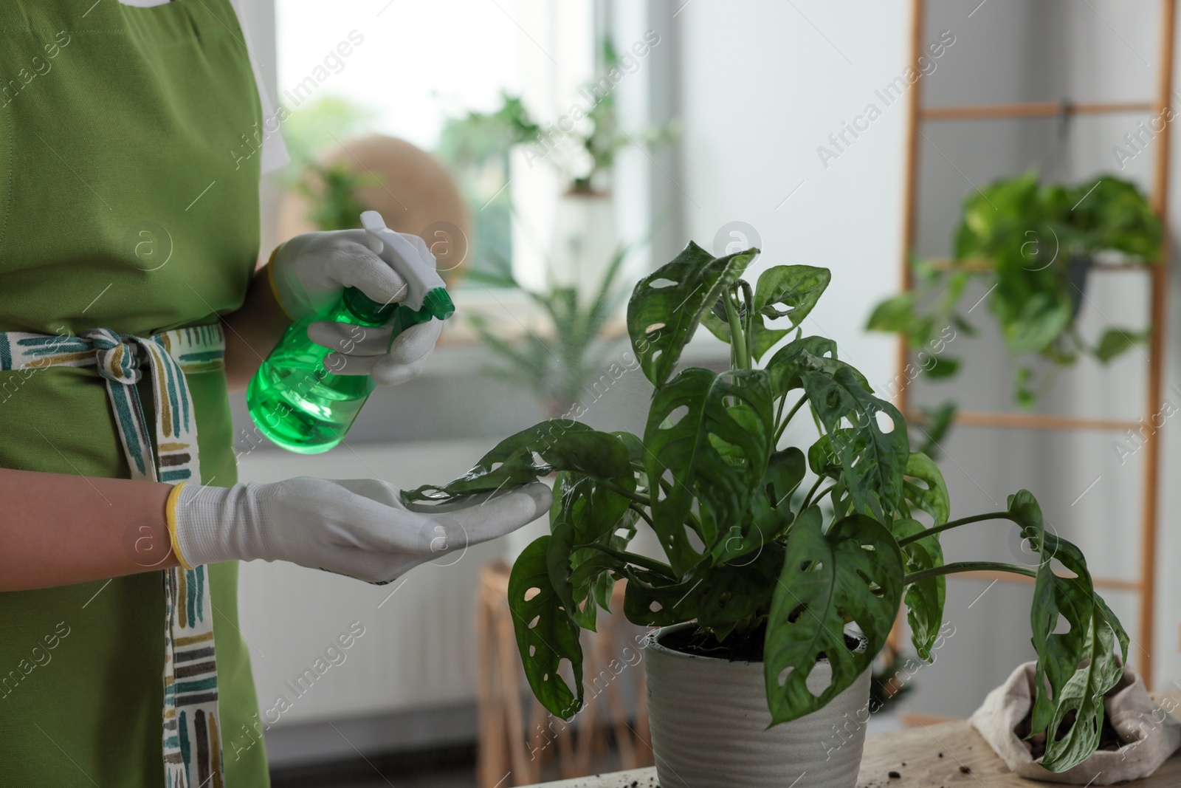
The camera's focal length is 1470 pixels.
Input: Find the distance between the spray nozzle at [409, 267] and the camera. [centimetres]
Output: 91.2 cm
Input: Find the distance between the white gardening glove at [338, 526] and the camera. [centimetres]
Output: 81.2 cm
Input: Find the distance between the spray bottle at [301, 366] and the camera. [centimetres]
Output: 98.8 cm
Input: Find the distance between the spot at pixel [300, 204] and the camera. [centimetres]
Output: 198.5 cm
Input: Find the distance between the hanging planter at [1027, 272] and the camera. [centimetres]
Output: 168.2 cm
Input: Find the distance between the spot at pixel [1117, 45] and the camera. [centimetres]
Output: 177.5 cm
